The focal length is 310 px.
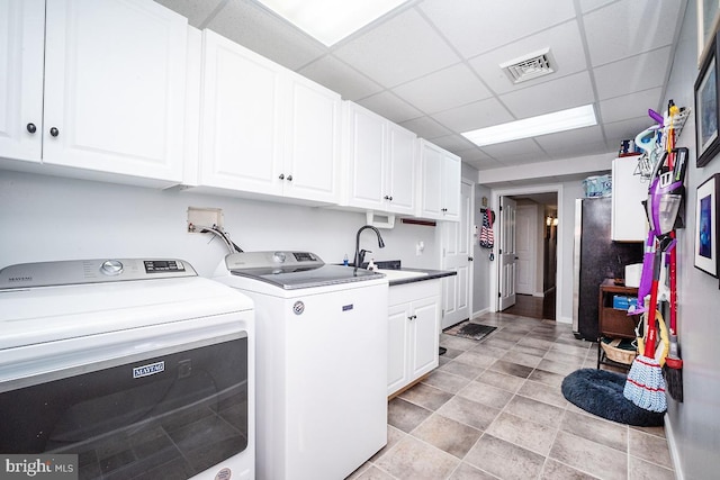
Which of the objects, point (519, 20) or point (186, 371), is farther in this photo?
point (519, 20)

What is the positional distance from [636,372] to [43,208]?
2.93m

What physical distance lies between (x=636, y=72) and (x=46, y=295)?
11.3 ft

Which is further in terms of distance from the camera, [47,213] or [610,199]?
[610,199]

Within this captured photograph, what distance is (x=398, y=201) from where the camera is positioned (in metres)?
2.73

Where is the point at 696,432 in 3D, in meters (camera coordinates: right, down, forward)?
(1.39, 0.79, 1.26)

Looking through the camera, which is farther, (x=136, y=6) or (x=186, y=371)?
(x=136, y=6)

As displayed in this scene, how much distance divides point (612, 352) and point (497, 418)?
1.60 meters

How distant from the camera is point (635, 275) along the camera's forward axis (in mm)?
3021

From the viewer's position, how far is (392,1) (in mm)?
1534

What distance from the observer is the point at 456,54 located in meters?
1.96

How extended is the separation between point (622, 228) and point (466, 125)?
1.87 m

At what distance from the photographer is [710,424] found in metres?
1.10

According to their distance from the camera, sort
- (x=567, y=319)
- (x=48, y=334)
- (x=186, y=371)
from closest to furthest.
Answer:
(x=48, y=334) < (x=186, y=371) < (x=567, y=319)

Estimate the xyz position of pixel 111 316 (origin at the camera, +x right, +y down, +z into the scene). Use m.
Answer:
(-0.73, 0.22, 0.90)

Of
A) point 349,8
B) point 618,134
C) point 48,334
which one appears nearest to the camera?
point 48,334

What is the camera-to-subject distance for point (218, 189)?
1598 millimetres

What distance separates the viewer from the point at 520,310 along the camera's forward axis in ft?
18.1

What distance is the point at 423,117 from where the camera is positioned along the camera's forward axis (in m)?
2.97

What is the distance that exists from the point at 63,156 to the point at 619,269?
5054mm

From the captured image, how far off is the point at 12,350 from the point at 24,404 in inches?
5.6

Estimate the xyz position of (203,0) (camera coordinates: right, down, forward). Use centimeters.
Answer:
(-79, -121, 155)

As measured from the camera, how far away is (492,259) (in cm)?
541
